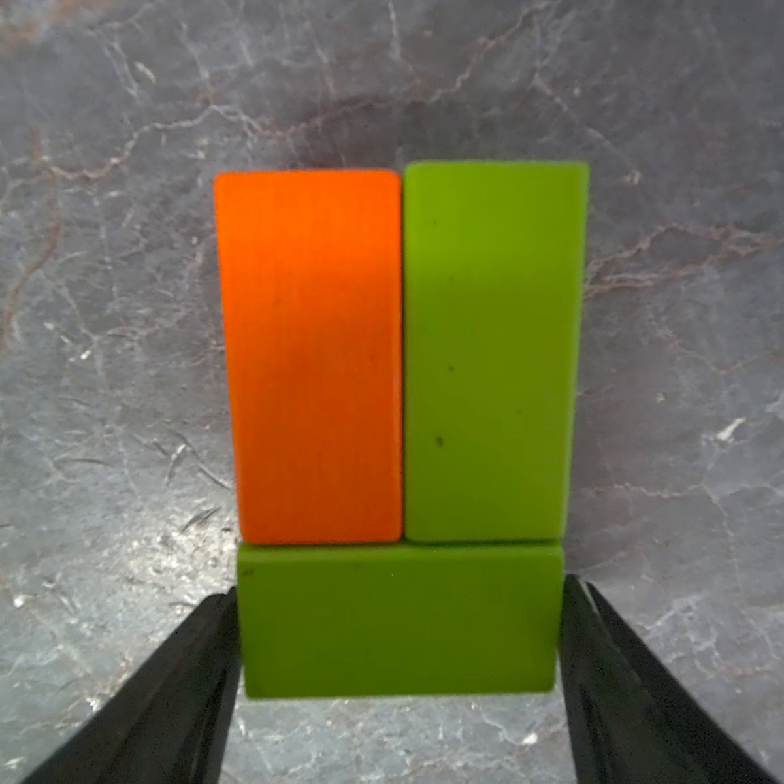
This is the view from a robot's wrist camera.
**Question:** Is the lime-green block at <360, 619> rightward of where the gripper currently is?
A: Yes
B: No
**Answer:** B: No

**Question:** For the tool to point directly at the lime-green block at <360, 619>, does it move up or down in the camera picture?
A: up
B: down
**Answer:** A: up

